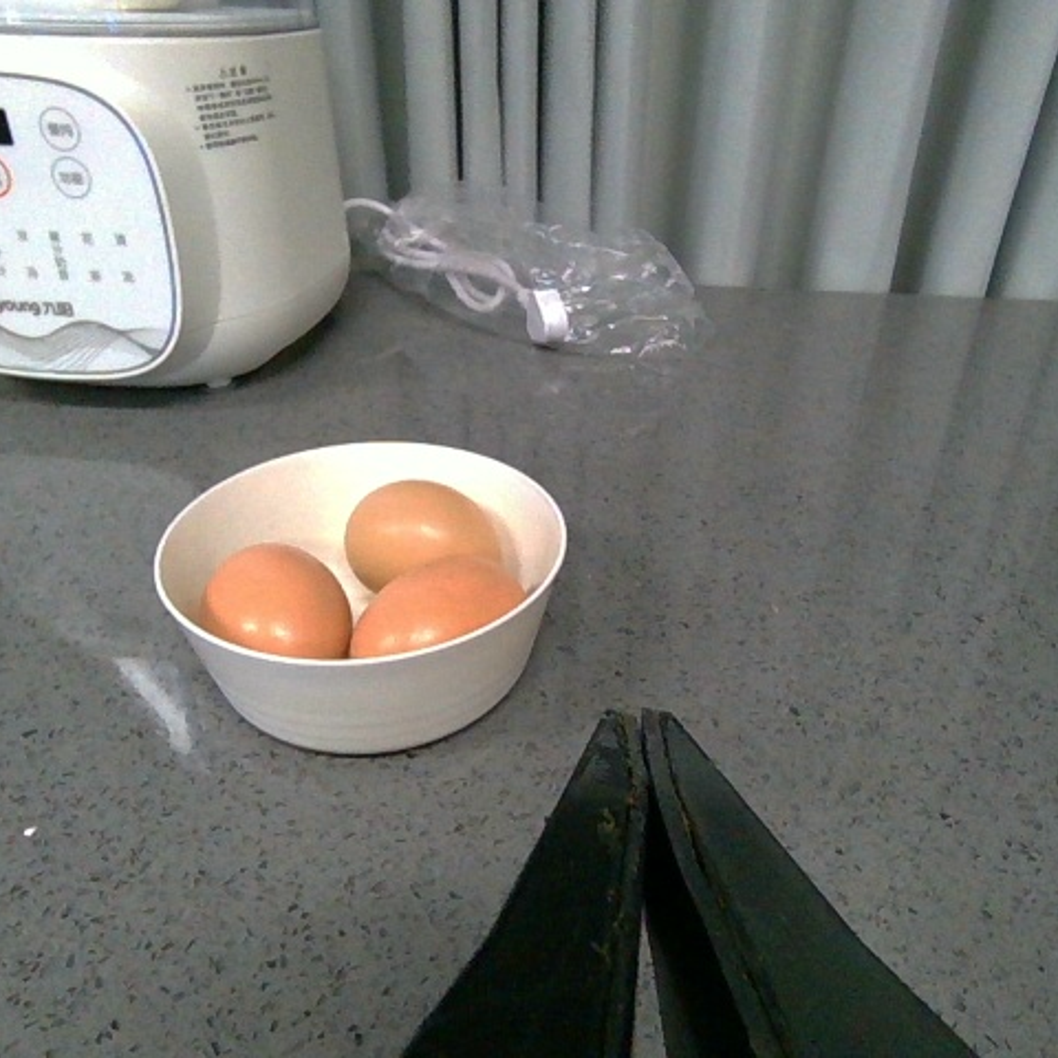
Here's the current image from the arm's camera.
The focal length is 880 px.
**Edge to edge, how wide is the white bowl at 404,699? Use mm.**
105 millimeters or so.

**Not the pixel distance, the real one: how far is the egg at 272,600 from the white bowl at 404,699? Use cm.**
Close to 4.9 centimeters.

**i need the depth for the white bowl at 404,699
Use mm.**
Around 227 millimeters.

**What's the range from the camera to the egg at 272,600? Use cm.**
It's about 24.3 centimeters away.

